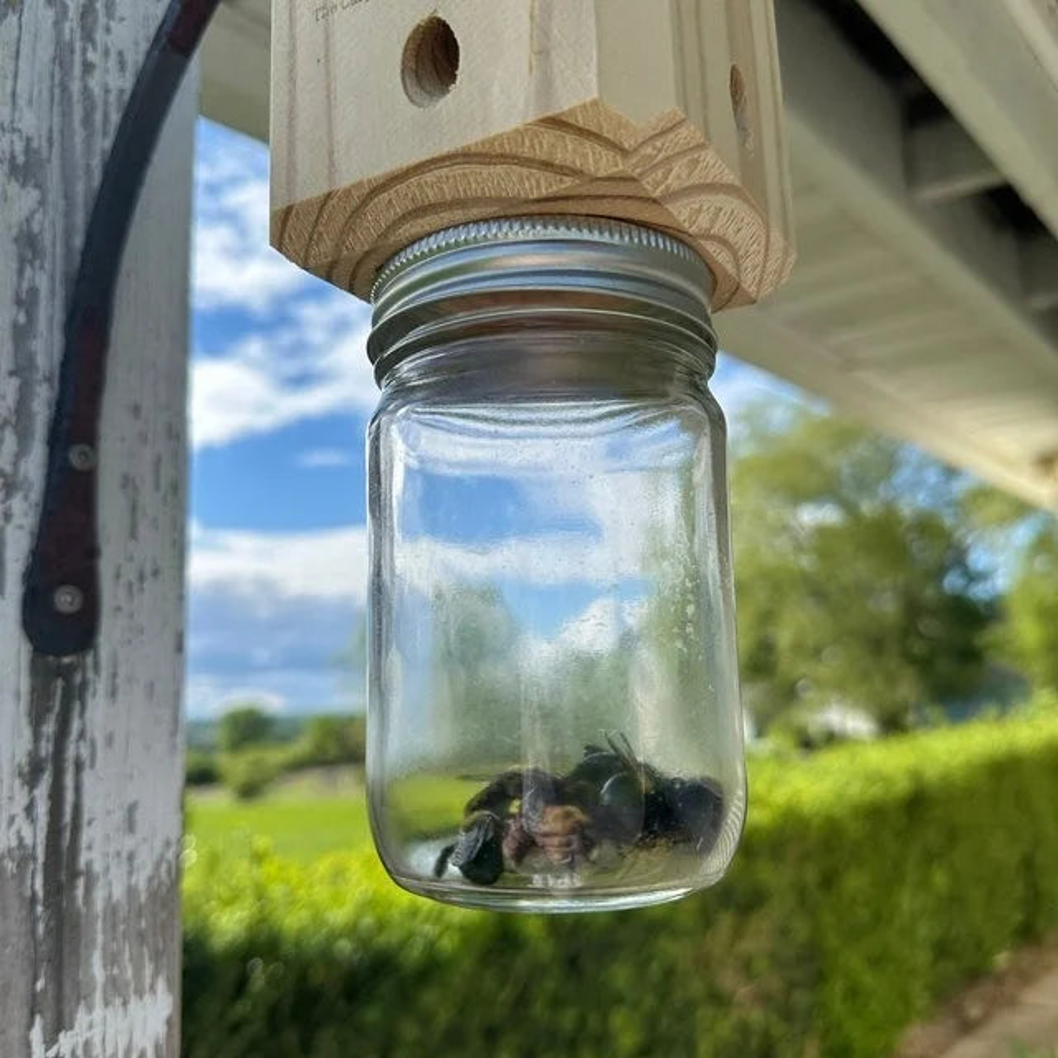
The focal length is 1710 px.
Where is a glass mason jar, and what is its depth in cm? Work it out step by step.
Position in the image: (551, 571)
Endpoints: (541, 219), (561, 908)
Span in pixels = √((561 - 541)² + (908 - 219)²) = 689 px
Actual span ≈ 13.2 cm
Distance = focal length × actual span / span in pixels = 1710 × 13.2 / 689 = 32.8 cm
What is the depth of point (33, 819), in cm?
32.9
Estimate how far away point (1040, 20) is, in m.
0.37
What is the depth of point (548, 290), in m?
0.32
